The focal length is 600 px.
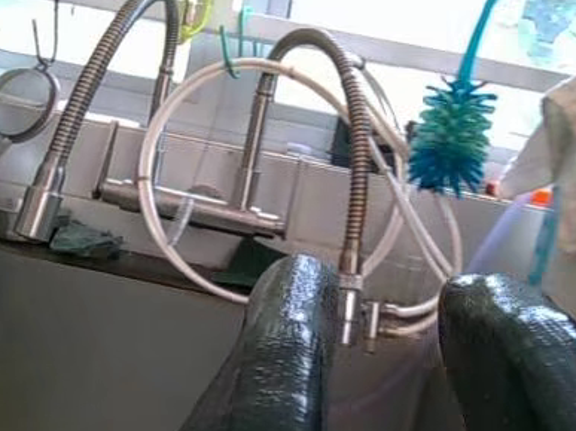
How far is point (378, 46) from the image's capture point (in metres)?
0.600

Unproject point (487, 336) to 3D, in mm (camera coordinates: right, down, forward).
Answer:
(27, 16, 77)

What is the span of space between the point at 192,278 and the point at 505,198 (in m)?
0.313

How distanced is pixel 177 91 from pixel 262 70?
0.082 metres

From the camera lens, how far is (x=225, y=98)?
23.53 inches

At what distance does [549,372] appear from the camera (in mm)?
63

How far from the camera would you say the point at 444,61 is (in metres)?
0.596

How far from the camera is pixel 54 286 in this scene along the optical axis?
57.5 centimetres

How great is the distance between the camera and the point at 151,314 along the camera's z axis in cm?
56.8

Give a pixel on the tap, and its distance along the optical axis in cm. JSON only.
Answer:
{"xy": [240, 216], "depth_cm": 56.4}

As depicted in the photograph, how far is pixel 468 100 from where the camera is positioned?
450 millimetres

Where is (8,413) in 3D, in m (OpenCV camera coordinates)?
(-0.290, 0.205, 0.595)

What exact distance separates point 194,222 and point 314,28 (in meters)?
0.207

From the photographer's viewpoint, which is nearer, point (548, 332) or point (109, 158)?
point (548, 332)

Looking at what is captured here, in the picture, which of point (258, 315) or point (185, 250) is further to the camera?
point (185, 250)

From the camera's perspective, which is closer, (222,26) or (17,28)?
(222,26)

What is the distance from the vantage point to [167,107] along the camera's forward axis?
0.561 metres

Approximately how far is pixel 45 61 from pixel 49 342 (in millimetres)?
289
